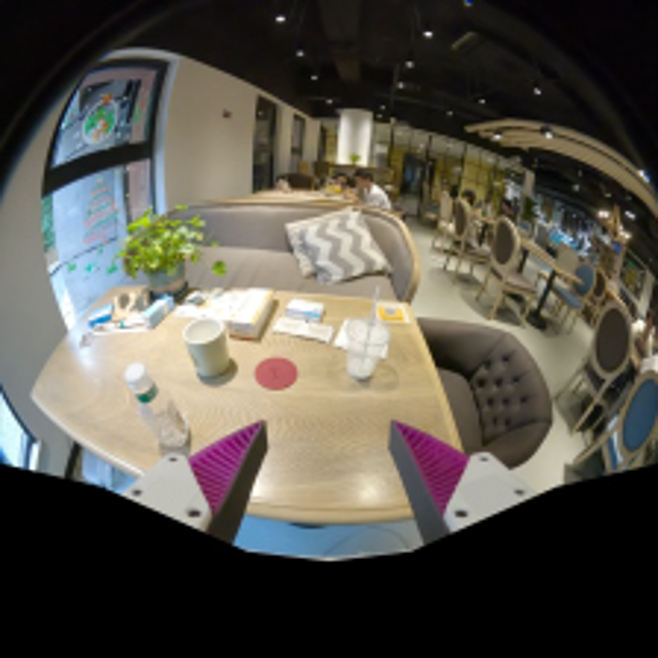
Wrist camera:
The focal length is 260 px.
camera to the potted plant at pixel 163,245 distance pls
(Unit: cm) Format: JSON
=> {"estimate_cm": 58.4}
Distance of the sofa at pixel 268,265 from the lens? (Unit: cm) Format: JSON
=> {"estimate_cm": 140.1}
Which lies at the greater depth: the red round coaster or the surface at 312,183? Format: JSON
=> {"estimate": "surface at 312,183"}
Depth-wise, the surface at 289,445 or the surface at 227,207: which comes first? Format: JSON
=> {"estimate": "surface at 289,445"}
Point to a pale cylindrical cup. Format: JSON
=> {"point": [207, 348]}
What's the distance to the surface at 262,403 from the camera position? (Unit: cm) Format: JSON
=> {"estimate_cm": 45.5}
